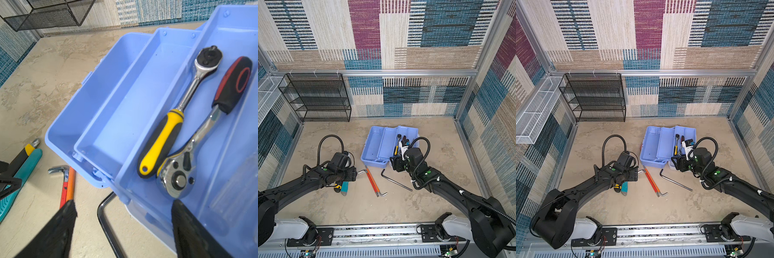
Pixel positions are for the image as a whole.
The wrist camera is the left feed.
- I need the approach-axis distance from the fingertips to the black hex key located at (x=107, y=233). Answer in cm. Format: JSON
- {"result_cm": 6.5}
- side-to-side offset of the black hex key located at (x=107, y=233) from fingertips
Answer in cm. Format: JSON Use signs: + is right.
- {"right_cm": -2.1}
